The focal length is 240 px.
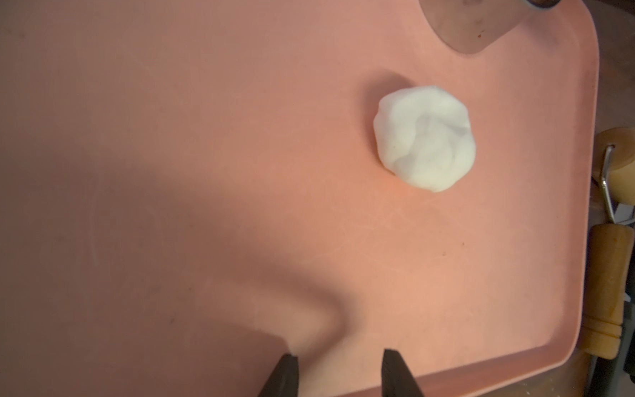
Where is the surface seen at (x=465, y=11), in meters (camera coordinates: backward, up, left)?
(-0.123, 0.087, -0.074)

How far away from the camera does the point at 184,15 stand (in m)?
0.086

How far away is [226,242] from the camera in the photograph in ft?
0.283

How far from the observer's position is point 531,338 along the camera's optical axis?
168mm

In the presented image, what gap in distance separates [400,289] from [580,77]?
0.830 ft

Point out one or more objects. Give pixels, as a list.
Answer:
- wooden roller (629,168)

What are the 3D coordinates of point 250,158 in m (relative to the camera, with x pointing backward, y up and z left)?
(-0.093, 0.014, 0.025)

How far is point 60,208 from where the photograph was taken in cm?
7.1

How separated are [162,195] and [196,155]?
0.053ft

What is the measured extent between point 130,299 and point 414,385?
9.0cm

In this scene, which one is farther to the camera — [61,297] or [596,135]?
[596,135]

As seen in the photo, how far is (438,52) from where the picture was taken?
0.139m

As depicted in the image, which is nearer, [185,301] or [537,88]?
[185,301]

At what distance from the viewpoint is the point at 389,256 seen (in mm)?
116

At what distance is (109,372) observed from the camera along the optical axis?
2.81 inches

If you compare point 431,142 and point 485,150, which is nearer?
point 431,142

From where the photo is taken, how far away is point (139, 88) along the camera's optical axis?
0.080 m

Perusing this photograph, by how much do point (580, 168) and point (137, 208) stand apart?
309 millimetres
